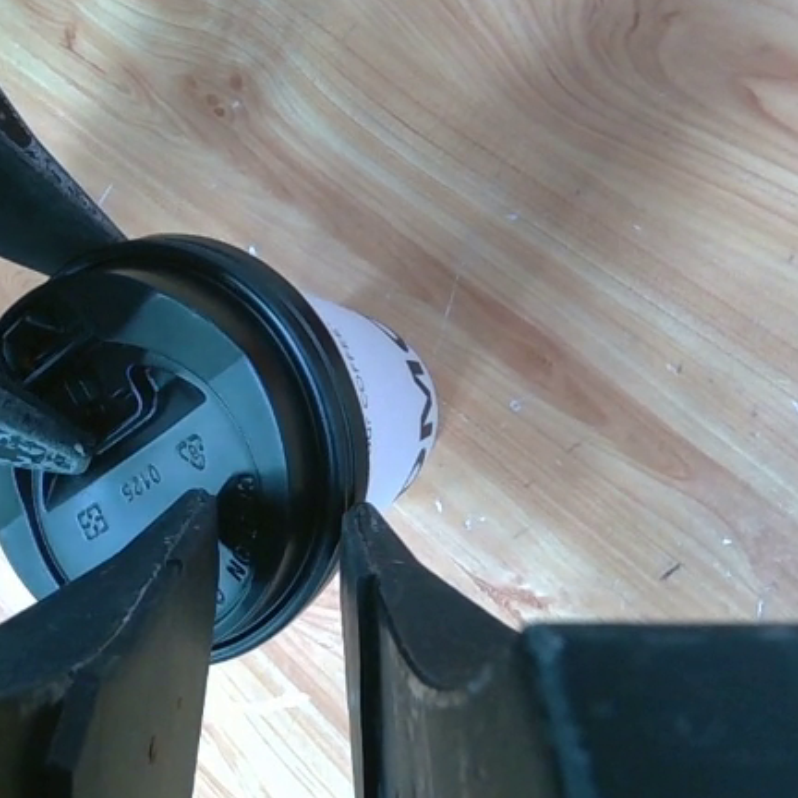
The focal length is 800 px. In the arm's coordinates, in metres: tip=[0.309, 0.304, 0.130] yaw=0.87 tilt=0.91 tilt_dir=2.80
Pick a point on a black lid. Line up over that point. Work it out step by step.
Black lid: pixel (169, 340)
Where the gripper would land: (278, 510)
Gap right in the image ≈ -0.018 m
Gap up in the image ≈ 0.032 m
Image right, in the arm's axes = (cos(yaw), sin(yaw)) = (cos(0.87), sin(0.87)) = (0.645, 0.764)
Image up, in the arm's axes = (-sin(yaw), cos(yaw)) = (-0.764, 0.645)
Move = gap right * image right + gap up * image up = -0.018 * (0.645, 0.764) + 0.032 * (-0.764, 0.645) = (-0.036, 0.007) m
New position = tip + move = (0.309, 0.304) + (-0.036, 0.007) = (0.273, 0.311) m
Length of the move = sqrt((-0.036)^2 + 0.007^2) = 0.037 m
Already lined up (within 0.02 m)? 0.037 >= 0.02, so no
